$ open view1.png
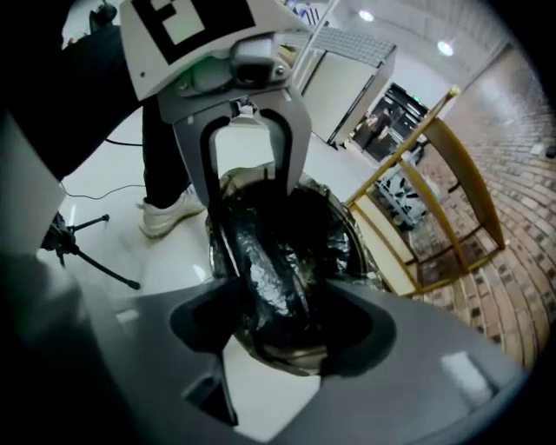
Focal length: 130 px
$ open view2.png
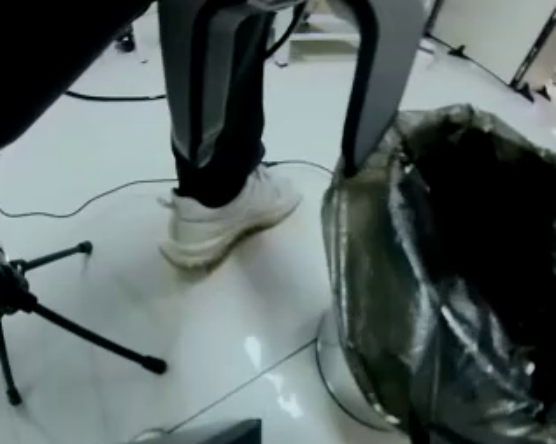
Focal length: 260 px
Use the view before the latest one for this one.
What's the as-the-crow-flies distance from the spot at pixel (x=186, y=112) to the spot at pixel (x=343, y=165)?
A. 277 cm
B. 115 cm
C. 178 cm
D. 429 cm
C
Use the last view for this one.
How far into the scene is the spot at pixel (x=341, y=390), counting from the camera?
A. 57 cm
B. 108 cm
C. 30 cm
C
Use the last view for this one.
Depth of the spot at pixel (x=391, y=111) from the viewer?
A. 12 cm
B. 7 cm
A
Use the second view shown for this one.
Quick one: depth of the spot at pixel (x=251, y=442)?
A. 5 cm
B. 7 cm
B
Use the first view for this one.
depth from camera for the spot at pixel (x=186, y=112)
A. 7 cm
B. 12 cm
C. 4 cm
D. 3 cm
A
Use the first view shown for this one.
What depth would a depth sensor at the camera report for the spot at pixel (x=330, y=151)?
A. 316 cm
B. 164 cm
B
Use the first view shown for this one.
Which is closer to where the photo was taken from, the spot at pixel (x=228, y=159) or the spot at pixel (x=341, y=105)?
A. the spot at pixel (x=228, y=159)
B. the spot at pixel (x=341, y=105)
A
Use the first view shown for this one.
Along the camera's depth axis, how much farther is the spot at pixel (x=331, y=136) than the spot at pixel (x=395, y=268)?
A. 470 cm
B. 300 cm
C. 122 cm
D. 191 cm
C
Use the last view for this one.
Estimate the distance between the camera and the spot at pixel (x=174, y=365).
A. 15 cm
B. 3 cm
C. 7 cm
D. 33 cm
D
